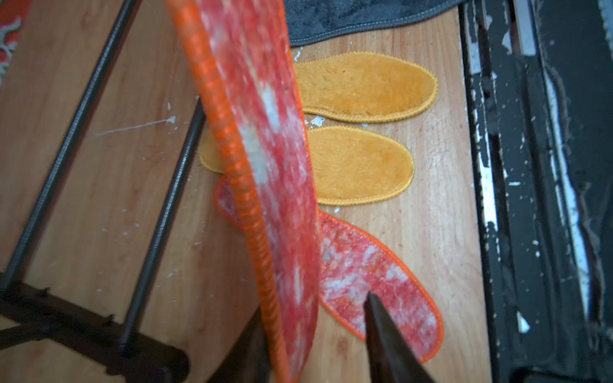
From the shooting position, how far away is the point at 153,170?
0.27 m

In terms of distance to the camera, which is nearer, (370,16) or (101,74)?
(370,16)

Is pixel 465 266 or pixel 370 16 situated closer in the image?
pixel 465 266

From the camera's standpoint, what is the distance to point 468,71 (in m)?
0.22

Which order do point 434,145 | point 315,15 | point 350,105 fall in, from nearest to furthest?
point 434,145 < point 350,105 < point 315,15

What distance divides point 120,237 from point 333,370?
27.0 cm

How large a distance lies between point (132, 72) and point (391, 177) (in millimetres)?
377

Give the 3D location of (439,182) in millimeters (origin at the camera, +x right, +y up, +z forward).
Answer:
(123, 2, 205)

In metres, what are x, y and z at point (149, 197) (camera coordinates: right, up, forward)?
(-0.194, -0.014, 0.259)

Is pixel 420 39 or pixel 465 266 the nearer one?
pixel 465 266

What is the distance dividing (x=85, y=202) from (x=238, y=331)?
0.832 ft

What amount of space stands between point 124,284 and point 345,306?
0.24 m

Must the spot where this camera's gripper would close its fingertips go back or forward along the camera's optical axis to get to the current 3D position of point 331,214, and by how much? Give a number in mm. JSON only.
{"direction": "forward", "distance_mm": 123}

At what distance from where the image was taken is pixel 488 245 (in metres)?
0.19

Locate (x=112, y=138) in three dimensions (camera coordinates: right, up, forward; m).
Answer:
(-0.266, 0.059, 0.289)

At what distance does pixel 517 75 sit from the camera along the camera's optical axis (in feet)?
0.70

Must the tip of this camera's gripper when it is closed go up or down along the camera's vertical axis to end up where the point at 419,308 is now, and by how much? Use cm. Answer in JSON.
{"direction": "down", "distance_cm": 4.7}

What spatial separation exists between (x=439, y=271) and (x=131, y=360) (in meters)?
0.29

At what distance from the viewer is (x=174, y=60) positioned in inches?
11.72

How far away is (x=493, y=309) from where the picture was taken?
7.03 inches

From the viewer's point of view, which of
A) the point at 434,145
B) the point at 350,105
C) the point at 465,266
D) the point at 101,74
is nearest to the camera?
the point at 465,266

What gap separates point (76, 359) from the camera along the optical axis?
0.23 meters

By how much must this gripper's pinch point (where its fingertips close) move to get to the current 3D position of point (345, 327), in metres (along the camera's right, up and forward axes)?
(0.032, -0.070, 0.098)

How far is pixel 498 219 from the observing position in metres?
0.19

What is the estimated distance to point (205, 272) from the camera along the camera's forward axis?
0.746ft

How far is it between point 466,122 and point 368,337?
216 mm

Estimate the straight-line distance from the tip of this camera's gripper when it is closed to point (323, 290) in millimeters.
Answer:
112
